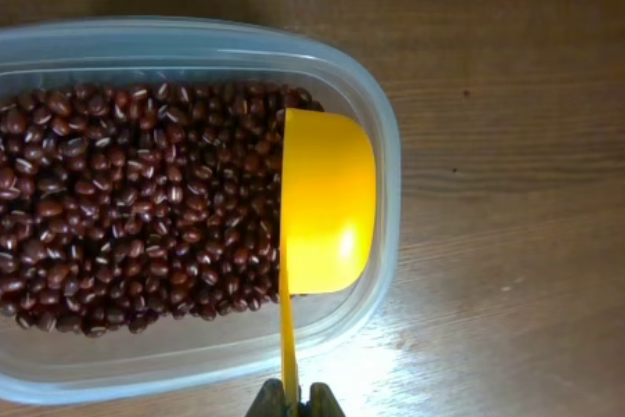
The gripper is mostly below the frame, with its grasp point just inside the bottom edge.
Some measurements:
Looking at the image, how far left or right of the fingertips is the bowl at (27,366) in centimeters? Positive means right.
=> -13.2
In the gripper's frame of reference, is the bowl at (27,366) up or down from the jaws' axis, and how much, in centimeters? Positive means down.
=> 7.3
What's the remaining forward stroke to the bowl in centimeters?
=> 9.6
